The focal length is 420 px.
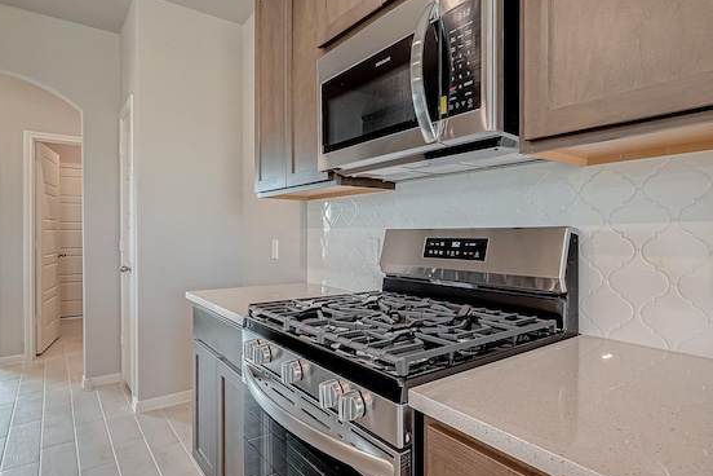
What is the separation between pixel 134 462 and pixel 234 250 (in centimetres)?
148

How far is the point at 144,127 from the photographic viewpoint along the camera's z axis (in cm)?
280

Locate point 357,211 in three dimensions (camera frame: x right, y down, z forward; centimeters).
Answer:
(1, -12, 198)

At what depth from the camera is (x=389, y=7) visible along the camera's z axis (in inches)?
50.6

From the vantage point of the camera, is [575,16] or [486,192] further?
[486,192]

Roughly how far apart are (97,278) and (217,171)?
4.11 ft

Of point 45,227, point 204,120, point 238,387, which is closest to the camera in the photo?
point 238,387

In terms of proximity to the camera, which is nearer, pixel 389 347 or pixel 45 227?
pixel 389 347

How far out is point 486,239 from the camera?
133cm

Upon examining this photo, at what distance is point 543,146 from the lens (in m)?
0.93

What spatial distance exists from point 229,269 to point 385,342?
2.45 metres

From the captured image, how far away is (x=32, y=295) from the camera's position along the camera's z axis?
12.7ft

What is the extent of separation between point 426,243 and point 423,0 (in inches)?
30.6

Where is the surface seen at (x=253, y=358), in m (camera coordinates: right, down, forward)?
(-0.32, 0.37, 1.31)

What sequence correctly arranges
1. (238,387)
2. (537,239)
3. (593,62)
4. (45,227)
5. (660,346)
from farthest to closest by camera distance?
(45,227)
(238,387)
(537,239)
(660,346)
(593,62)

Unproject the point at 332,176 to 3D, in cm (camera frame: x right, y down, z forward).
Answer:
(-9, -23, 160)

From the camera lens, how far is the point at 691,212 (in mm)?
938

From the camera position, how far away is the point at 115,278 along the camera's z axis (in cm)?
336

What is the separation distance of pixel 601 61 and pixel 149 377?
9.89ft

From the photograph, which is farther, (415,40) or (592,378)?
(415,40)

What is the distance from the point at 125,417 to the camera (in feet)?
8.93

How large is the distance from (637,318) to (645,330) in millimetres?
32

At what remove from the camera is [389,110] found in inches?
49.2
